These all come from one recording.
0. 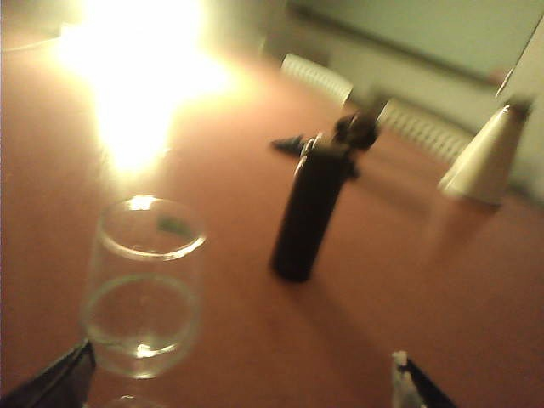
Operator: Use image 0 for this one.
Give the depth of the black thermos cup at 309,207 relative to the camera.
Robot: 48.9 centimeters
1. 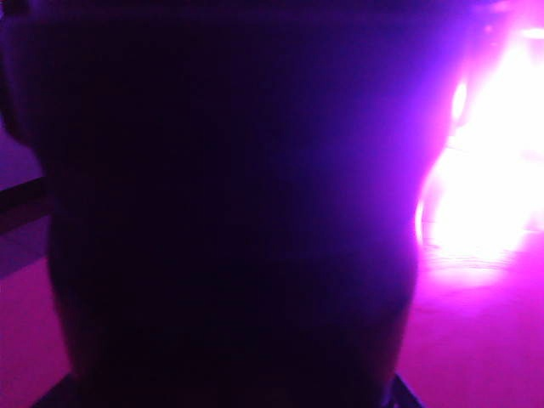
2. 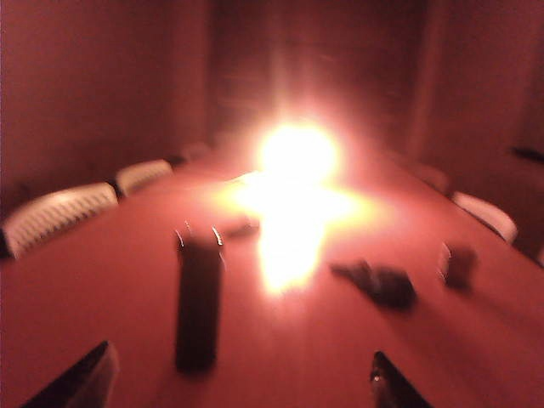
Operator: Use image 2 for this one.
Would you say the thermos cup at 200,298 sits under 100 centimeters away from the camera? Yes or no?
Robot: yes
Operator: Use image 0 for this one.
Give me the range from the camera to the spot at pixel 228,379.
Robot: 39.5 centimeters
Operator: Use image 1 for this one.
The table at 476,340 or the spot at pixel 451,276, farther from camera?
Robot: the spot at pixel 451,276
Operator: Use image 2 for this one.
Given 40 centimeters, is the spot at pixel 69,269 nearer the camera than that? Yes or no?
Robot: no
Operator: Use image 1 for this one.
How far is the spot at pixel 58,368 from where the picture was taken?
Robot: 41.5 centimeters
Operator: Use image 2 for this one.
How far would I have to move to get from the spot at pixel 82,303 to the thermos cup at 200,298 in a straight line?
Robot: 34.2 centimeters
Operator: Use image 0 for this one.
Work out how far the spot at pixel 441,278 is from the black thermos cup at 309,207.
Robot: 29.9 centimeters
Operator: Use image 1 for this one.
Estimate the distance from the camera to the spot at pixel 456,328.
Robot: 52.3 centimeters
